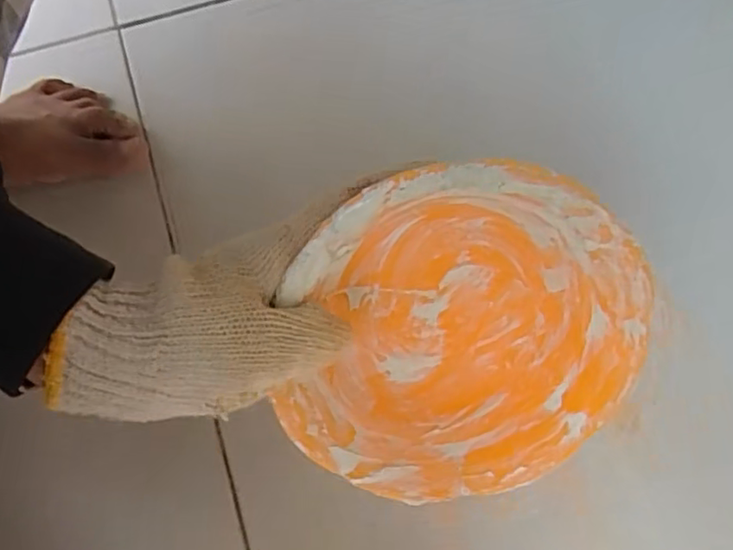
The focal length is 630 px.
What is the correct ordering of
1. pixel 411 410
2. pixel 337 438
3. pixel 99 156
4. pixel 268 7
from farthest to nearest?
1. pixel 268 7
2. pixel 99 156
3. pixel 411 410
4. pixel 337 438

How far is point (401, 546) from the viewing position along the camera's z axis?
40.5 centimetres

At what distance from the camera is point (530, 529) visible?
403 mm

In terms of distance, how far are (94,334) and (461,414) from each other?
0.186m

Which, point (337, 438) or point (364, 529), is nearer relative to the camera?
point (337, 438)

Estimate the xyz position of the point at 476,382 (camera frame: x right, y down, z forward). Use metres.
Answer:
(0.058, 0.057, 0.334)

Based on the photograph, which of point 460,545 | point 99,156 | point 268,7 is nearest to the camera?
point 460,545

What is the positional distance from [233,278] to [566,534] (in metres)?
0.289

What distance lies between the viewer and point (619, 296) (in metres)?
0.277

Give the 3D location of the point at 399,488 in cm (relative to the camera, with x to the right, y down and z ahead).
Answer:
(1.6, 10.3, 30.6)

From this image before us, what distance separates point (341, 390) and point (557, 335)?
0.360ft

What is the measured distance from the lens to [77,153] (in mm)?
449

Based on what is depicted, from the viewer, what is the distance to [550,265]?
305 mm

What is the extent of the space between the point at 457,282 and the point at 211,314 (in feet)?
0.440

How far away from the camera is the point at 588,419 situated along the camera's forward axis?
30.1 cm

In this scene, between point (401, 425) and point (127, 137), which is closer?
point (401, 425)

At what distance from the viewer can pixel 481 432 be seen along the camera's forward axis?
0.321 metres

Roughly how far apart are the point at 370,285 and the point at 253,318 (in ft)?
0.300

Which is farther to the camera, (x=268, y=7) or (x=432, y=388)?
(x=268, y=7)

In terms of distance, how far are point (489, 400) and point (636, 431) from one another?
0.493 feet

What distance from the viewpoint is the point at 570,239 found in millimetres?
271

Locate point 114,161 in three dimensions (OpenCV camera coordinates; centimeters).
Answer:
(-18.6, -8.4, 46.5)

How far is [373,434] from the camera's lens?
31.2 cm
